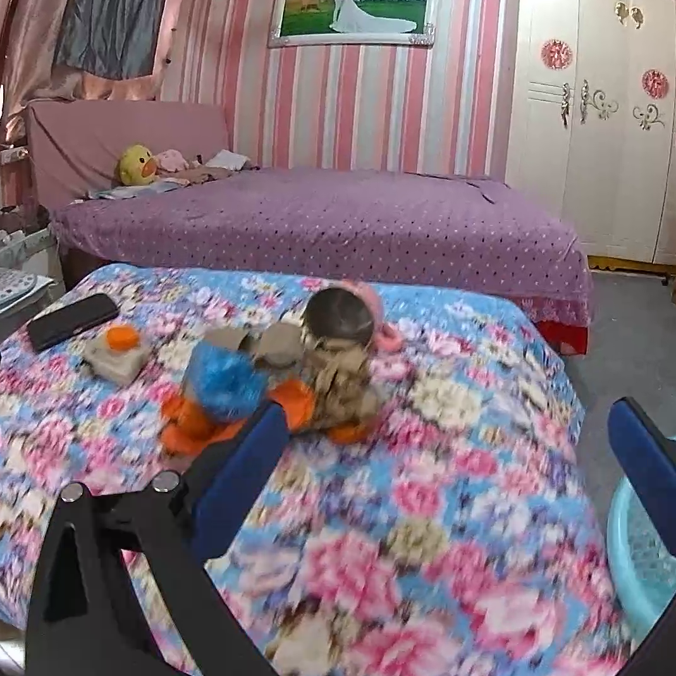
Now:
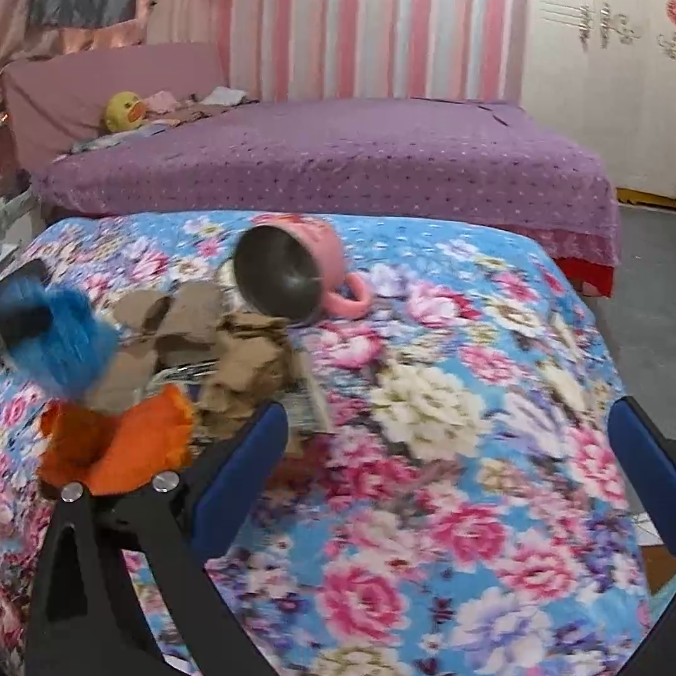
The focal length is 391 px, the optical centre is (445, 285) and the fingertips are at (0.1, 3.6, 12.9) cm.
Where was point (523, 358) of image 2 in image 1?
[505, 376]
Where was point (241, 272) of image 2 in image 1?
[310, 319]
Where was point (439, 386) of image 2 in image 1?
[453, 389]
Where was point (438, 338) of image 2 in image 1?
[450, 364]
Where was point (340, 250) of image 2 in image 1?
[380, 305]
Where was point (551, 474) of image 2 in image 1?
[523, 435]
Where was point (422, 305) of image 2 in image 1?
[437, 344]
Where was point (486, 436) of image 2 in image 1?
[483, 415]
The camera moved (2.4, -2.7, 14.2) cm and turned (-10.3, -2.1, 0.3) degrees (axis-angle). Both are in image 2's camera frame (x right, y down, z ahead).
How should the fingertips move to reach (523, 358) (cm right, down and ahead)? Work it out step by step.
Same point in image 1: (505, 376)
Lens distortion: small
With the camera's turn undone = (505, 376) rotated by (10.3, 2.1, -0.3) degrees = (518, 304)
Shift in y = 304 − 358 = -54 px
Pixels from centre = 304 − 285 = 19 px
Depth = (focal length × move down − pixels from centre × move ahead) / shift = (391 × (-2.7) − 19 × 14.2) / (-54) = (-1055.7 − 269.8) / (-54) = -1325.5 / (-54) = 24.5 cm
Right of the camera = (x − centre x) × depth / focal length = (523 − 445) × 24.5 / 391 = 4.9 cm
Down from the camera = (y − centre y) × depth / focal length = (358 − 285) × 24.5 / 391 = 4.6 cm
From the fingertips = (right, down, depth) − fingertips = (4.9, 4.6, 24.5) − (0.1, 3.6, 12.9) = (4.8, 1.0, 11.6) cm
Between the fingers? no
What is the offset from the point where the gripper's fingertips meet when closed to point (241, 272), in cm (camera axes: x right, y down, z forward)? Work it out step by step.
Same point in image 1: (310, 319)
Lens distortion: too large to triangulate
Estimated depth ≈ 26.1 cm
Right of the camera ≈ -15.1 cm
Down from the camera ≈ -1.0 cm
From the fingertips = (right, down, depth) − fingertips = (-15.1, -1.0, 26.1) − (0.1, 3.6, 12.9) = (-15.2, -4.6, 13.2) cm
Between the fingers? no
